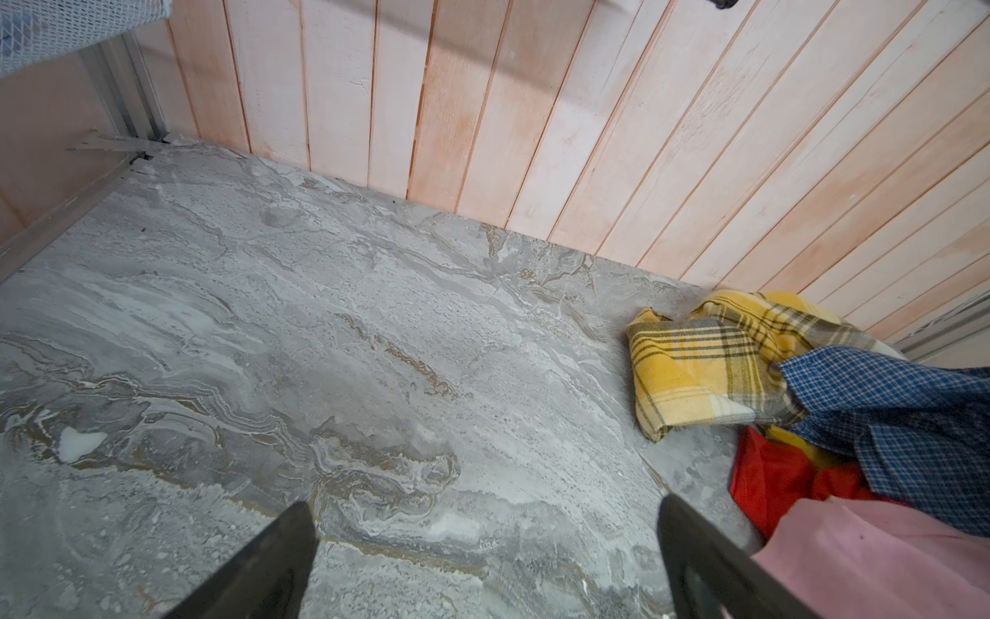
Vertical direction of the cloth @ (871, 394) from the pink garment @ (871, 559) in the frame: up
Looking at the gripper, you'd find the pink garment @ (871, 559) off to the right in this shot.
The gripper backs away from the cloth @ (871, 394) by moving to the left.
